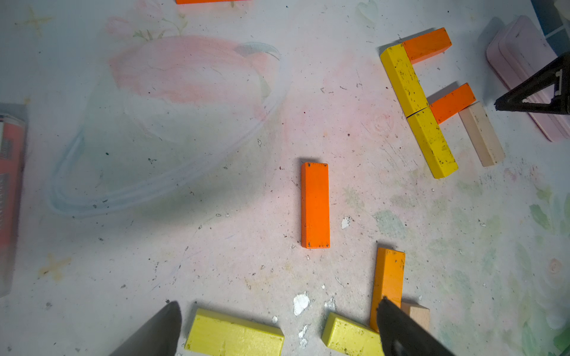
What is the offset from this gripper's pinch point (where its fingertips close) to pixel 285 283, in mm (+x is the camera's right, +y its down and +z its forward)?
(6, 46, 121)

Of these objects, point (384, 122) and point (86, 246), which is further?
point (384, 122)

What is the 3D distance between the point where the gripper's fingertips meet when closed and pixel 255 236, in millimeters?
122

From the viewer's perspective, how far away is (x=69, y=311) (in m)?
0.173

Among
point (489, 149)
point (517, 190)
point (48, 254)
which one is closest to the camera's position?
point (48, 254)

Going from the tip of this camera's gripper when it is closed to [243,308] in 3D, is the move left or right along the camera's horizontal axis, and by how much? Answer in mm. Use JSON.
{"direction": "left", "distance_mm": 36}

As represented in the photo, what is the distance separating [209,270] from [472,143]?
398mm

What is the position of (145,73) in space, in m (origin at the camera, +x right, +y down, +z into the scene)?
(-0.139, -0.112, 0.207)

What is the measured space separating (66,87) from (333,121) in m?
0.277

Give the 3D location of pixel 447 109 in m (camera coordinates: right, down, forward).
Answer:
(0.234, -0.103, 0.279)

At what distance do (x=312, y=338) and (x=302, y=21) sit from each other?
0.353 m

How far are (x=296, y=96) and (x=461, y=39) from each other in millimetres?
304

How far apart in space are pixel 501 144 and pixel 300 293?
0.383 meters

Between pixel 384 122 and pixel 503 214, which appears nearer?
pixel 384 122

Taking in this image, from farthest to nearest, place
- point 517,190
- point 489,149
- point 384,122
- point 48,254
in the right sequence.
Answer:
point 517,190, point 489,149, point 384,122, point 48,254

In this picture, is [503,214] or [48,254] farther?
[503,214]

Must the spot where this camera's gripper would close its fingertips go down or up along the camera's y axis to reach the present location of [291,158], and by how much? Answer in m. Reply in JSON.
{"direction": "up", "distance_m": 0.082}

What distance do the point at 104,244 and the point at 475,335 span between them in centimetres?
45.1

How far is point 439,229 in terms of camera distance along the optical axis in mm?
269

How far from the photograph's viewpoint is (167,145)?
20.5 centimetres

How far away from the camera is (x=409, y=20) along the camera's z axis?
296 mm

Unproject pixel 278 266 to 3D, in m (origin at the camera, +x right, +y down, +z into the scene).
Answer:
(-0.001, 0.080, 0.216)

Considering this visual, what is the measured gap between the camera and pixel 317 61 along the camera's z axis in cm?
25.3

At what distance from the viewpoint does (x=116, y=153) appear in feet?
0.636

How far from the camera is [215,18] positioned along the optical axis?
9.03 inches

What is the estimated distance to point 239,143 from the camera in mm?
221

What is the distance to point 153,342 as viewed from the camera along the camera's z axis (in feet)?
0.236
